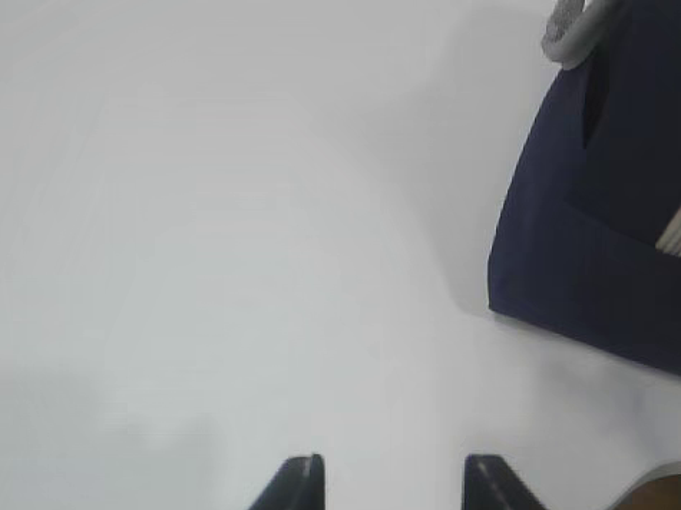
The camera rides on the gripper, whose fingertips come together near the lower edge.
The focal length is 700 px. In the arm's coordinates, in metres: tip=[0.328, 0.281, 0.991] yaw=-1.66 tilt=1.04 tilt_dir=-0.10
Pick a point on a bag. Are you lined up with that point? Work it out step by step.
Bag: at (654, 217)
Spot straight below the gripper: below the picture
Gap right in the picture ≈ 0.112 m
Gap up in the picture ≈ 0.169 m
Picture right, in the arm's axes = (cos(yaw), sin(yaw)) = (cos(-1.66), sin(-1.66)) = (-0.089, -0.996)
Picture up, in the arm's axes = (-sin(yaw), cos(yaw)) = (0.996, -0.089)
Move = gap right × picture right + gap up × picture up = 0.112 × (-0.089, -0.996) + 0.169 × (0.996, -0.089) = (0.158, -0.127) m
Goal = tip + move = (0.328, 0.281) + (0.158, -0.127) = (0.486, 0.154) m
Length of the move = √(0.158² + (-0.127)²) = 0.203 m
Lined up (within 0.02 m)? 0.203 ≥ 0.02, so no
